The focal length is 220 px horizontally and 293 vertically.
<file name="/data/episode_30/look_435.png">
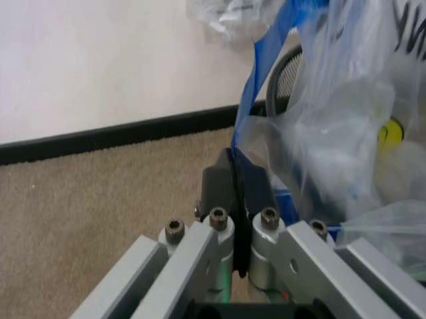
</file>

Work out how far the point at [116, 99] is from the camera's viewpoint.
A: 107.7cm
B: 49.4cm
B

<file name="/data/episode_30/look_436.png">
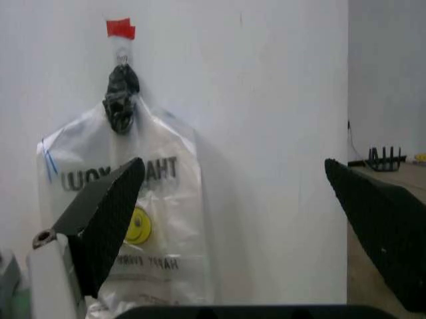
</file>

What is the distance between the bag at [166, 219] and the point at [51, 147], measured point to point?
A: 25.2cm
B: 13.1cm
A

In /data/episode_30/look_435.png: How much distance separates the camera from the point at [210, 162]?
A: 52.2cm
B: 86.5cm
A

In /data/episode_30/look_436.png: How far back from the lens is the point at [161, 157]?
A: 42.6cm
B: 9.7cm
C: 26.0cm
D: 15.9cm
A

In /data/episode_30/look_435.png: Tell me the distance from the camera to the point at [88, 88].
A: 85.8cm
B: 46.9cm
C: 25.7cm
B

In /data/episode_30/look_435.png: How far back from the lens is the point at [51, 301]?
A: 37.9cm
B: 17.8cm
A

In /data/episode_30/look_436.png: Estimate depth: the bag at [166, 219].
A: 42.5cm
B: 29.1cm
A

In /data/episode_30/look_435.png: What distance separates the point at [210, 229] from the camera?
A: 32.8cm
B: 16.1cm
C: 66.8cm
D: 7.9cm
D

